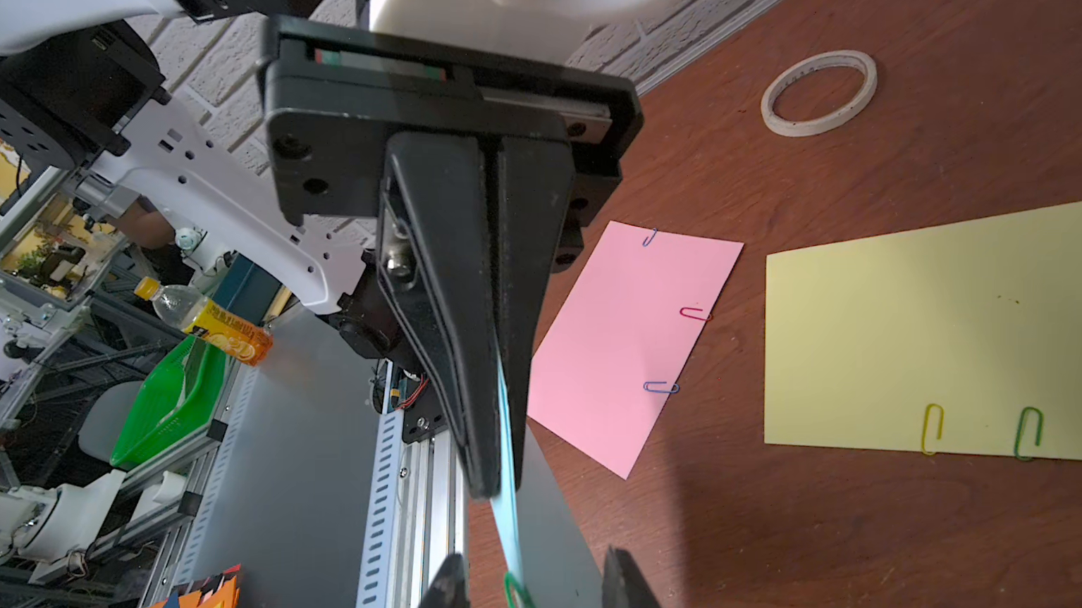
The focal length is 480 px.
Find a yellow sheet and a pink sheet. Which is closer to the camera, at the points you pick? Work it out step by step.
Yellow sheet: pixel (993, 315), depth ≈ 28.1 cm
Pink sheet: pixel (622, 339), depth ≈ 42.7 cm
Compare the depths: 28.1 < 42.7
Closer to the camera: yellow sheet
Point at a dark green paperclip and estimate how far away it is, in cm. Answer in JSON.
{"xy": [518, 597], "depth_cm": 10.7}
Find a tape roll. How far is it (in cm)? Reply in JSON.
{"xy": [856, 60], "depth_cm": 42.4}
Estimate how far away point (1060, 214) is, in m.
0.287
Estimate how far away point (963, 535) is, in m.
0.243
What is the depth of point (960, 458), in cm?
25.9
